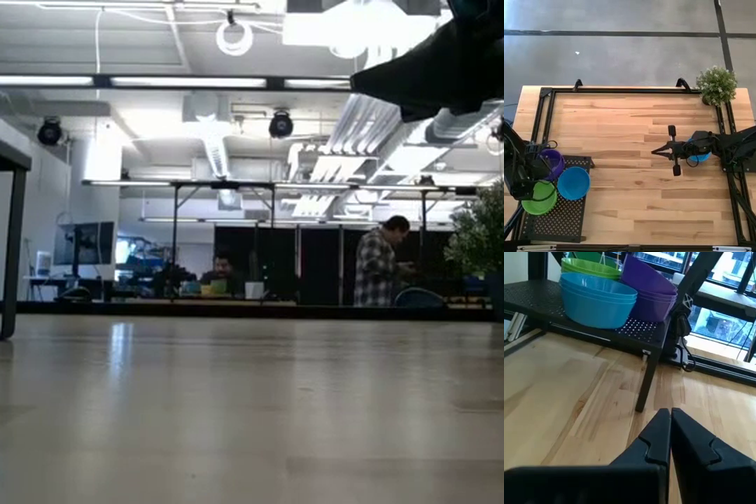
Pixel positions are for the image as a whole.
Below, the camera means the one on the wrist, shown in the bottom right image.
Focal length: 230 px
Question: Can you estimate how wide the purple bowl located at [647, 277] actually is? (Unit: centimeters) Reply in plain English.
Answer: The purple bowl located at [647, 277] is approximately 4 centimeters in width.

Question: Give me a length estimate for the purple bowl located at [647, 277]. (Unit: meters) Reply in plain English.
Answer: Judging from the image, the purple bowl located at [647, 277] is about 0.10 meters long.

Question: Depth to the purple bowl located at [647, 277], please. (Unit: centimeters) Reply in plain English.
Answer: The z-distance from the camera to the purple bowl located at [647, 277] is 41 centimeters.

